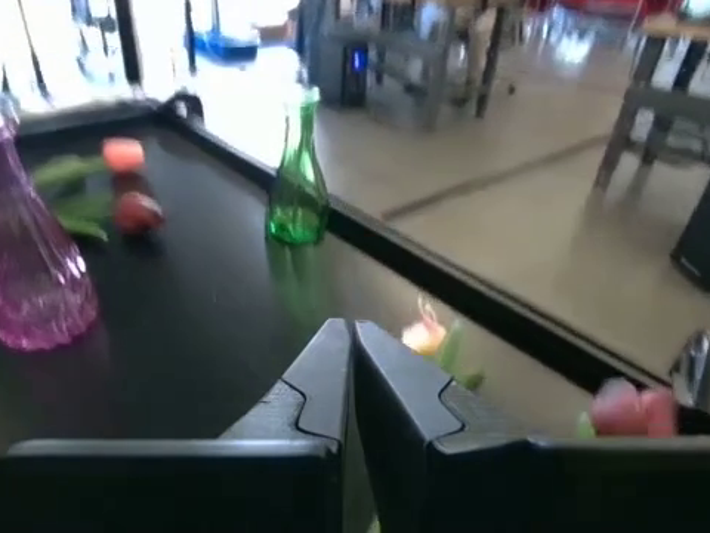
the spot at pixel (531, 71) range from camera	4.06 metres
estimated 3D distance, the spot at pixel (511, 262) to the spot at pixel (411, 373)	1.91 metres
the spot at pixel (411, 373) camera distance	0.08 metres
closer one (the spot at pixel (40, 301), the spot at pixel (527, 135))	the spot at pixel (40, 301)
the spot at pixel (40, 301) distance from the spot at pixel (531, 71)	4.43 metres
